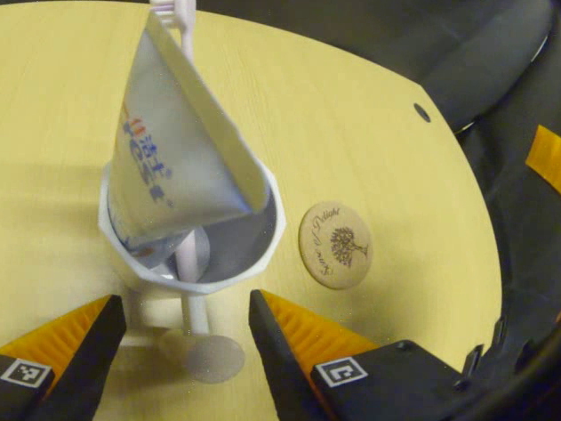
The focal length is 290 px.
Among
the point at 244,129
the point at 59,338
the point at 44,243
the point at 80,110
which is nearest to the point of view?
the point at 59,338

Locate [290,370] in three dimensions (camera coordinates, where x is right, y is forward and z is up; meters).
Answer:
(0.009, 0.089, -0.065)

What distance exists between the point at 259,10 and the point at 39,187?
478mm

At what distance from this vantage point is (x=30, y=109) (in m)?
0.177

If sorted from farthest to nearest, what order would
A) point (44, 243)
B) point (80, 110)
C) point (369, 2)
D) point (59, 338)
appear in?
point (369, 2), point (80, 110), point (44, 243), point (59, 338)

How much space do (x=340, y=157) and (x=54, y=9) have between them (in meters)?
0.515

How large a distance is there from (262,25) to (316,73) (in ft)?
0.488

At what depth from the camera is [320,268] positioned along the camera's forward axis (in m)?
0.270

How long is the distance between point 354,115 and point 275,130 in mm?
175

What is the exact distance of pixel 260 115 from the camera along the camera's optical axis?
1.044 feet

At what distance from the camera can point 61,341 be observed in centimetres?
7.6

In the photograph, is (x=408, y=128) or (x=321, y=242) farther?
(x=408, y=128)

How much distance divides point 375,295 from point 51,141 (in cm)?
37.6

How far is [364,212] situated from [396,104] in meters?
0.348

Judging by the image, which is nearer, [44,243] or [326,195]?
[44,243]

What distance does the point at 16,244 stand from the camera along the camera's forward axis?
140 mm

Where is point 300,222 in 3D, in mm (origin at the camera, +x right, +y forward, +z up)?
(21, 283, -13)

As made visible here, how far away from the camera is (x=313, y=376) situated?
0.265 feet

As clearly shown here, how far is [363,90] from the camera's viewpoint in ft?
1.594

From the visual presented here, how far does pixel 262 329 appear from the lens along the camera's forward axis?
125mm

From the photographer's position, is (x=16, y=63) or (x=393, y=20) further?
(x=393, y=20)

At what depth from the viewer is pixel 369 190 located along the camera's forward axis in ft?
1.182

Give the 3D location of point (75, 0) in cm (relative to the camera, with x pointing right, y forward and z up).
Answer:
(-30.3, 25.4, 40.4)
